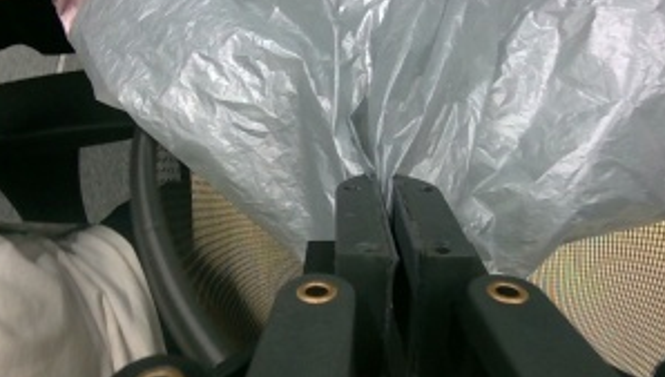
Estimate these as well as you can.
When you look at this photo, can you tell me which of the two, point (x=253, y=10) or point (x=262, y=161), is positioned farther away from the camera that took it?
point (x=253, y=10)

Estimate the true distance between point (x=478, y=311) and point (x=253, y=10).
about 12.0 cm

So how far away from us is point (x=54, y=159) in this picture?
about 48.8 cm

